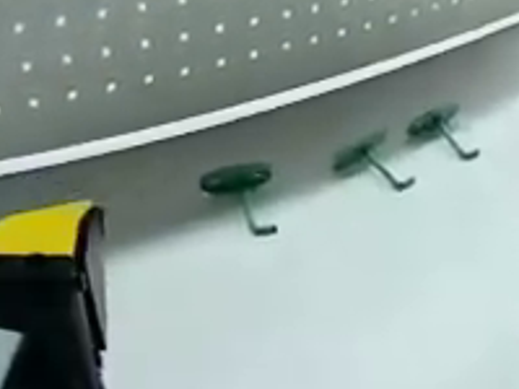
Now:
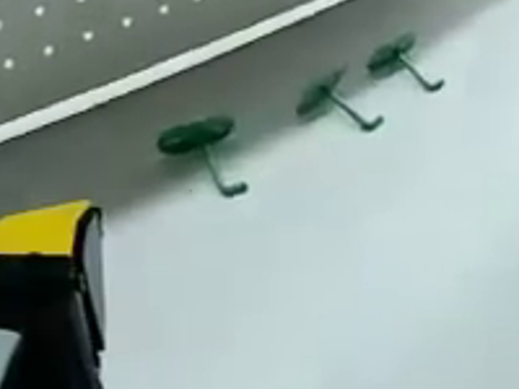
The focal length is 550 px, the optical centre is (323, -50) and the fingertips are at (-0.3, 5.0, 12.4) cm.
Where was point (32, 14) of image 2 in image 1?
[99, 53]
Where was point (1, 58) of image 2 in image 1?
[66, 89]
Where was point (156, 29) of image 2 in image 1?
[213, 80]
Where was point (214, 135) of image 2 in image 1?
[252, 180]
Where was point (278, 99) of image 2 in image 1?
[319, 155]
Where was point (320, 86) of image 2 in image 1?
[360, 147]
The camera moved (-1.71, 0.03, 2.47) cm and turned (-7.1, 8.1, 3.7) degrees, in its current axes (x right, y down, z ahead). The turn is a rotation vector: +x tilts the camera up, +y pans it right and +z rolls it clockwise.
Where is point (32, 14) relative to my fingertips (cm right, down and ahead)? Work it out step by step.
In image 1: (99, 53)
Lens distortion: too large to triangulate
Depth by eye ≈ 26.9 cm
Right of the camera ≈ -15.9 cm
Down from the camera ≈ 3.5 cm
From the fingertips = (right, down, depth) - fingertips = (-15.9, 3.5, 26.9) - (-0.3, 5.0, 12.4) = (-15.6, -1.5, 14.5) cm
Between the fingers? no
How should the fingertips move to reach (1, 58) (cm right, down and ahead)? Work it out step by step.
In image 1: (66, 89)
Lens distortion: too large to triangulate
Depth by eye ≈ 26.2 cm
Right of the camera ≈ -17.8 cm
Down from the camera ≈ 5.9 cm
From the fingertips = (right, down, depth) - fingertips = (-17.8, 5.9, 26.2) - (-0.3, 5.0, 12.4) = (-17.5, 0.9, 13.8) cm
Between the fingers? no
